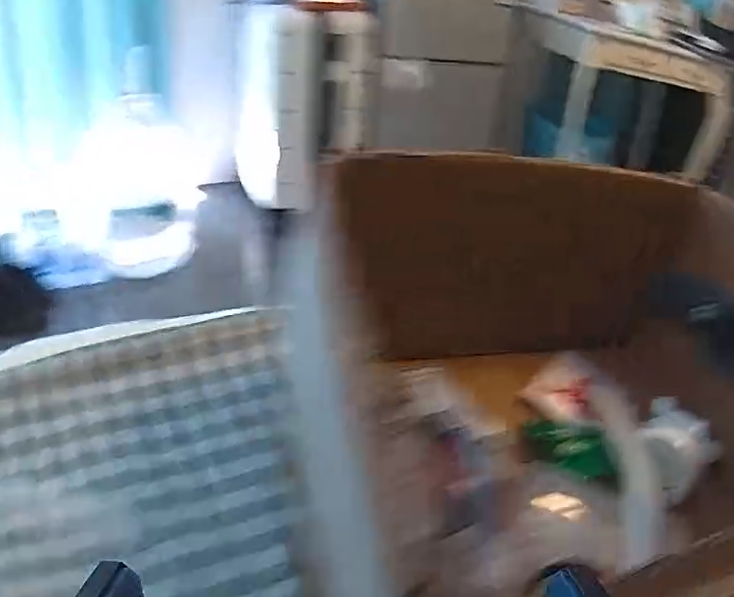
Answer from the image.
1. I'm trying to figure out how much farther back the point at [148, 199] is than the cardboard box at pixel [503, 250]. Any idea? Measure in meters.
1.08 meters
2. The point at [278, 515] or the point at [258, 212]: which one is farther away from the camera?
The point at [258, 212]
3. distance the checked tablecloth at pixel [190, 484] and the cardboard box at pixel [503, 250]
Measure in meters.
0.21 meters
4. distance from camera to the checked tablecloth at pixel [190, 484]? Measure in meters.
0.31 meters
